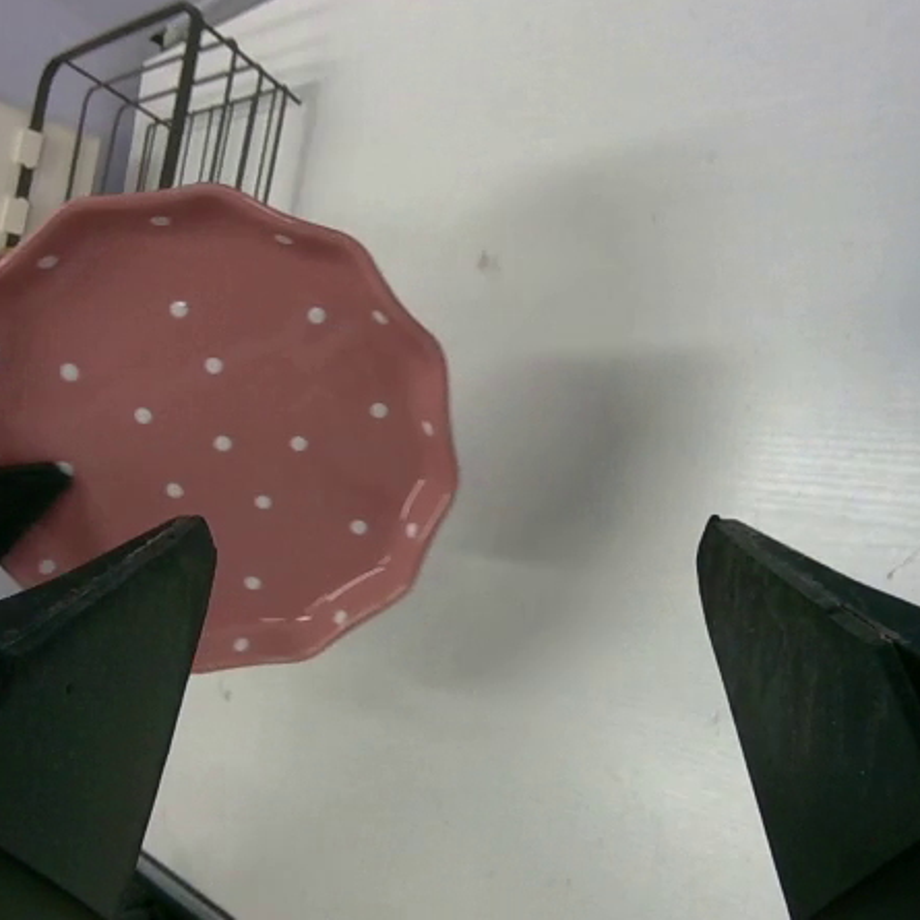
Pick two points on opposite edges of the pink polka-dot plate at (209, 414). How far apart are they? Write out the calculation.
Real span ≈ 18.7 cm
Opposite edges: (52, 219), (347, 632)
Span in the image = √((347 - 52)² + (632 - 219)²) = 508 px
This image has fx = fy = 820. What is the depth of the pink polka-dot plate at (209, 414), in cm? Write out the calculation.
Distance = focal length · real span / span in the image = 820 · 18.7 / 508 = 30.2 cm
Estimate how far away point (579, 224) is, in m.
0.442
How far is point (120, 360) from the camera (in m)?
0.311
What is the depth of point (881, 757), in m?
0.083
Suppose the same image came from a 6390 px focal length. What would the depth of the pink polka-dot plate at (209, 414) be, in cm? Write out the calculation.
Distance = focal length · real span / span in the image = 6390 · 18.7 / 508 = 235.2 cm
